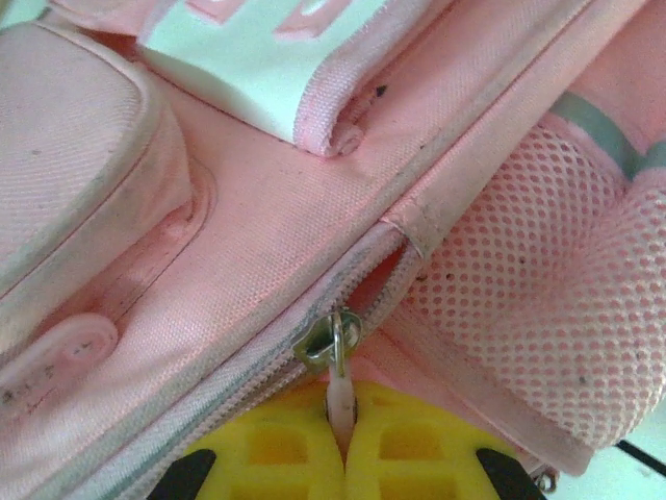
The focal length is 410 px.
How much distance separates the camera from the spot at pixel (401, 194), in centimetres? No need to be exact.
roughly 9 cm
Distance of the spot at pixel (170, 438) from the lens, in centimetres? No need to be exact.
roughly 9 cm
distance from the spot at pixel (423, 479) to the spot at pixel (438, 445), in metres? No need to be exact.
roughly 0.01 m
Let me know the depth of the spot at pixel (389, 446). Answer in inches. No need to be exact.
roughly 3 in
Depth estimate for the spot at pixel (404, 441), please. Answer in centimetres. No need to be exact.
roughly 7 cm
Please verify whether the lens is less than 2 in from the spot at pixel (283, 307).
no
